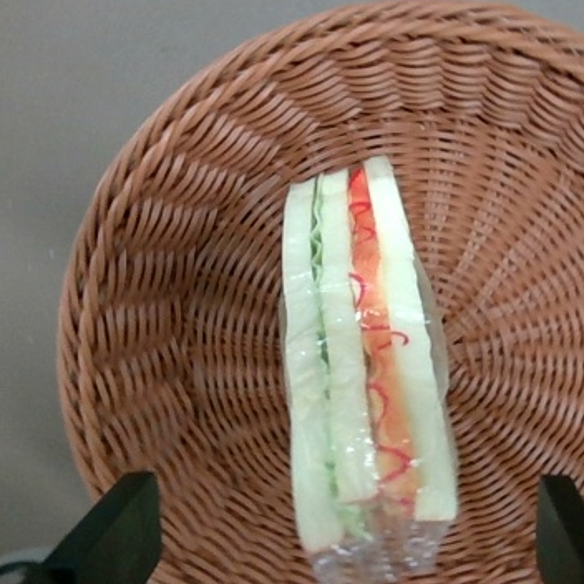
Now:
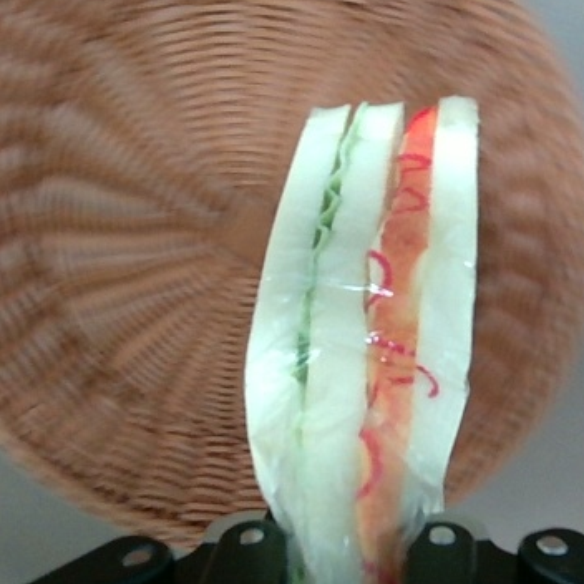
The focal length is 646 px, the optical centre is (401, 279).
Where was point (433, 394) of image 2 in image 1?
moved
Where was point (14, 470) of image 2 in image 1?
[64, 520]
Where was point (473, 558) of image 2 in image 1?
on the gripper
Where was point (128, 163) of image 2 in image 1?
hidden
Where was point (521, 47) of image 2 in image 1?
out of view
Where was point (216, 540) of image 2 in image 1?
on the gripper
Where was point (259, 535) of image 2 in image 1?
on the gripper
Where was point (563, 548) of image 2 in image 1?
on the gripper
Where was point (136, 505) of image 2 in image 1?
out of view
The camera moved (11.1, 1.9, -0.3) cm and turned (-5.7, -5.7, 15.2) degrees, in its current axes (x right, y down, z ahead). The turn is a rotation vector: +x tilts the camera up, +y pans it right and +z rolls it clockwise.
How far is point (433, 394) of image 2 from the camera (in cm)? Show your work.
Match in image 1: it moved, so can't triangulate
Depth ≈ 13.8 cm
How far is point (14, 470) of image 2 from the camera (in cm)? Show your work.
Match in image 1: (64, 520)
Lens distortion: small
Corrected for the turn = (64, 520) rotated by (5.7, 5.7, -15.2) degrees = (212, 507)
Parallax in x = 212 - 14 = 198 px
Pixels from centre = 212 - 401 = -189 px
Depth = (focal length · move right - pixels from centre · move ahead) / parallax = (646 · 11.1 - (-189) · (-0.3)) / 198 = (7170.6 - 56.7) / 198 = 7113.9 / 198 = 35.9 cm
